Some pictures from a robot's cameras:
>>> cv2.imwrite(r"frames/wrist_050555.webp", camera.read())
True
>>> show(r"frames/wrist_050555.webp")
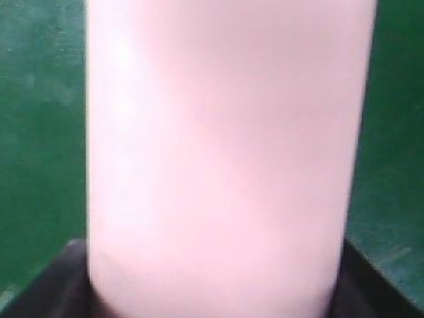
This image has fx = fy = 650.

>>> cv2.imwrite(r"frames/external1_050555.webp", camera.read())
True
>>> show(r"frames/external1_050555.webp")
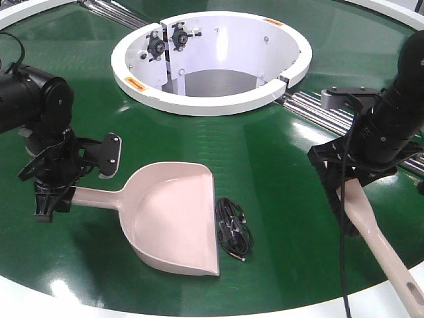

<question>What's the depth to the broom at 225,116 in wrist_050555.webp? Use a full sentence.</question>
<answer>In camera coordinates, the broom at 225,116 in wrist_050555.webp has a depth of 8.3 centimeters.</answer>
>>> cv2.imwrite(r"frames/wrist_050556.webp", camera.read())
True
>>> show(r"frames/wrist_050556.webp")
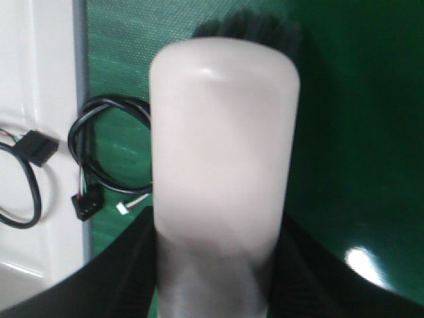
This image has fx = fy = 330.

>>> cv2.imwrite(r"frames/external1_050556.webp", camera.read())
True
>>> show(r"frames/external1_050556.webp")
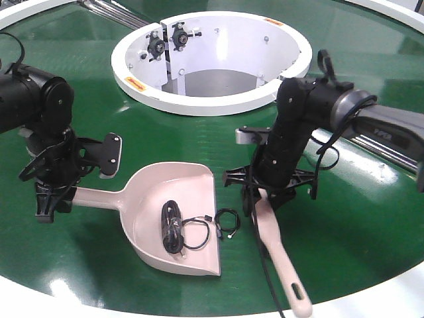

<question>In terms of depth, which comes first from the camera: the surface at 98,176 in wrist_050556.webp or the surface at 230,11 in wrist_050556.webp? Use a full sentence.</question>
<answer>Of the surface at 98,176 in wrist_050556.webp and the surface at 230,11 in wrist_050556.webp, the lower depth value goes to the surface at 230,11 in wrist_050556.webp.</answer>
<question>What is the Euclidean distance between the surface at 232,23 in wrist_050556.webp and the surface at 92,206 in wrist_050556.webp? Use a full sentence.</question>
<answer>The segment joining the surface at 232,23 in wrist_050556.webp and the surface at 92,206 in wrist_050556.webp has a length of 11.1 centimeters.</answer>
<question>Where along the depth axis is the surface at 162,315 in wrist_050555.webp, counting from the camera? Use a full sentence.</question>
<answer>The depth of the surface at 162,315 in wrist_050555.webp is 9.6 centimeters.</answer>
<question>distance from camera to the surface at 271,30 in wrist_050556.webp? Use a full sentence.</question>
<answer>Looking through the camera, the surface at 271,30 in wrist_050556.webp is about 12.6 centimeters away.</answer>
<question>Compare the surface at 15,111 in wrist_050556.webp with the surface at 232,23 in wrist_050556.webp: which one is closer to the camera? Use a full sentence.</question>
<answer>Between the surface at 15,111 in wrist_050556.webp and the surface at 232,23 in wrist_050556.webp, the one that comes first in depth is the surface at 232,23 in wrist_050556.webp.</answer>
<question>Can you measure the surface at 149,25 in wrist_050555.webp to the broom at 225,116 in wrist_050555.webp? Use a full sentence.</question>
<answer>Measured in 3D, the distance from the surface at 149,25 in wrist_050555.webp to the broom at 225,116 in wrist_050555.webp is 1.5 centimeters.</answer>
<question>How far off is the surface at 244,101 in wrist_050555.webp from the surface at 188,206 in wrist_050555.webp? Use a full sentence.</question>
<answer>Measured in 3D, the distance from the surface at 188,206 in wrist_050555.webp to the surface at 244,101 in wrist_050555.webp is 1.7 centimeters.</answer>
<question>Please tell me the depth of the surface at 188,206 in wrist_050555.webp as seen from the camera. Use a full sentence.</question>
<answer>The distance between the lens and the surface at 188,206 in wrist_050555.webp is 8.8 centimeters.</answer>
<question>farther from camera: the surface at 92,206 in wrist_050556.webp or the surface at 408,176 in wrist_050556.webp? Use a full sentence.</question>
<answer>Of the surface at 92,206 in wrist_050556.webp and the surface at 408,176 in wrist_050556.webp, the one with the larger depth is the surface at 92,206 in wrist_050556.webp.</answer>
